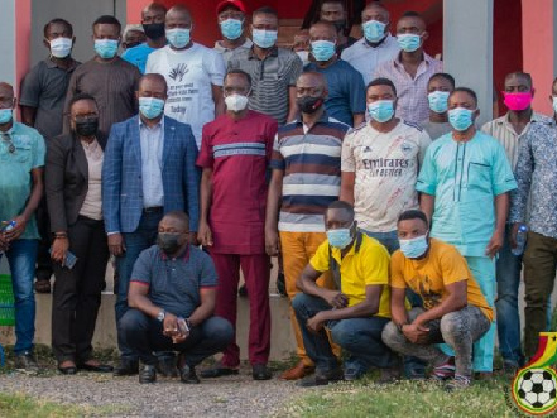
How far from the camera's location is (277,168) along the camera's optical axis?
9.37m

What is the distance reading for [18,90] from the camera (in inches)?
418

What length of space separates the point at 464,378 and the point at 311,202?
1572 mm

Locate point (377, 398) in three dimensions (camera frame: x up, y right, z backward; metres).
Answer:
(-1.10, 0.57, -8.07)

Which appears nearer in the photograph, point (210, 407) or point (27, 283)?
point (210, 407)

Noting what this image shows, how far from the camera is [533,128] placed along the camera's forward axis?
359 inches

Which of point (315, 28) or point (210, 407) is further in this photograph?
point (315, 28)

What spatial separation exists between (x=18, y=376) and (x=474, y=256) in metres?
3.22

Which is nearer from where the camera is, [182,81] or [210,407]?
[210,407]

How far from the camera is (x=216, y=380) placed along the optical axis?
9.38m

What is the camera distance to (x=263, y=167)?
9476 millimetres

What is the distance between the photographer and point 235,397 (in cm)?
857

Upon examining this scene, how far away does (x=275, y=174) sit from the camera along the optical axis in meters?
9.37

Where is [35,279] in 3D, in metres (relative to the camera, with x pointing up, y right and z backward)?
(-0.55, -1.87, -10.71)

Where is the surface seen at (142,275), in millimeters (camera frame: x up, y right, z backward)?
(-441, -899, -9149)

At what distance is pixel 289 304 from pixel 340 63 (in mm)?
1763

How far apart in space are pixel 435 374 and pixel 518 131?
68.5 inches

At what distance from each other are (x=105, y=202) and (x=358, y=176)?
1.76 m

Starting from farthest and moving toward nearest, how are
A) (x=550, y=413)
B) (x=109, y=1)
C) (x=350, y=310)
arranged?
(x=109, y=1)
(x=350, y=310)
(x=550, y=413)

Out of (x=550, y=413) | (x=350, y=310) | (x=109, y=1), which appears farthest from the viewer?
(x=109, y=1)

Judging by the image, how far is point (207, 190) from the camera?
31.3 ft

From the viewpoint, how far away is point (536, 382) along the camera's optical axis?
752cm

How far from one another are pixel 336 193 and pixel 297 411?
1.90 metres
